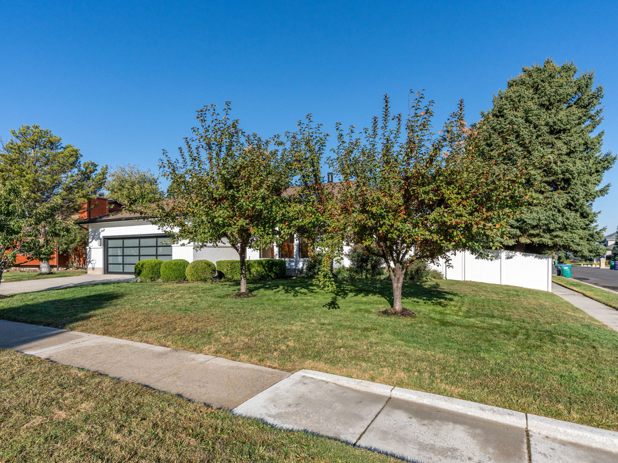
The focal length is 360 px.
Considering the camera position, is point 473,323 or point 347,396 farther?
point 473,323

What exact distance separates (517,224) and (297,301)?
13.5 meters

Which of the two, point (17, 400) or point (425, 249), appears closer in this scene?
point (17, 400)

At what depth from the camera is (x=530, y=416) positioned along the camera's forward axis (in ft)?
11.9

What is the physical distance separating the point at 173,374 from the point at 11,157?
26.2m

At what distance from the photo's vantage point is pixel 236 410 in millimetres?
3816

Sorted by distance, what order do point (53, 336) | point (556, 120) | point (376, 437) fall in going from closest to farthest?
point (376, 437)
point (53, 336)
point (556, 120)

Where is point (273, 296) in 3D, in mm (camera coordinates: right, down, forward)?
(-1161, 2119, 11727)

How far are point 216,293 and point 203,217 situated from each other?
3.60 m

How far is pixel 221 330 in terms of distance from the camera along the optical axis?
7.16 metres

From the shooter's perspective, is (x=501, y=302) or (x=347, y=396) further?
(x=501, y=302)

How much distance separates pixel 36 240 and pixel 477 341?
13.5m

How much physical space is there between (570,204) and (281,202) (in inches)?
647

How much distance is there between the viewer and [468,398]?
4082mm

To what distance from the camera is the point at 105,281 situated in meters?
17.8

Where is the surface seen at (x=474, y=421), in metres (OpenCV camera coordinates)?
(1.69, 1.95, 3.63)

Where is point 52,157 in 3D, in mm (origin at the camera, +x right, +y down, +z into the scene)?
(-17128, -4944, 24470)

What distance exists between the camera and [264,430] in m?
3.35

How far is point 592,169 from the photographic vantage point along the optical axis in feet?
60.3

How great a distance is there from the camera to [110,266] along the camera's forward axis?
23.0 metres

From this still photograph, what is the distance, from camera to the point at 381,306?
9.76 m

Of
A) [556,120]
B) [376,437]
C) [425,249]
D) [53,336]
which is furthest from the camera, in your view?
[556,120]

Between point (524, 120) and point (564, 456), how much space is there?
20590 mm
